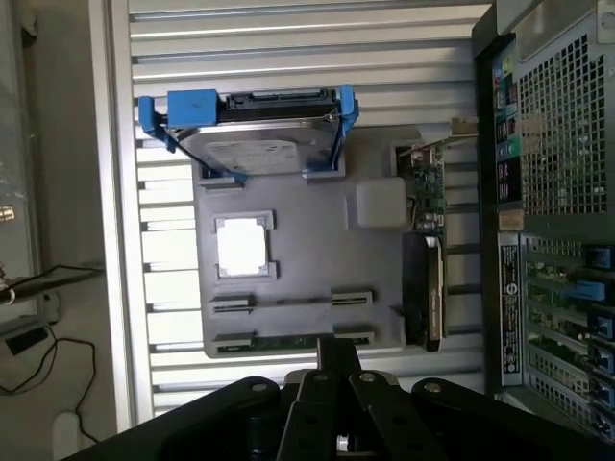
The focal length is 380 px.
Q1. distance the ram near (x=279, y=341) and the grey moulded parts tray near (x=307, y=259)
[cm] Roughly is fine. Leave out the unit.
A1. 8

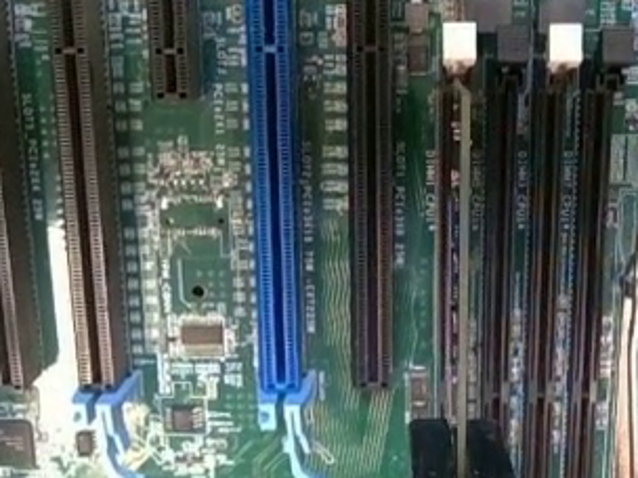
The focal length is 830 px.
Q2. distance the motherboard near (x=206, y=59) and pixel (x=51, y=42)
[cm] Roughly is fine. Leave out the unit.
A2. 3

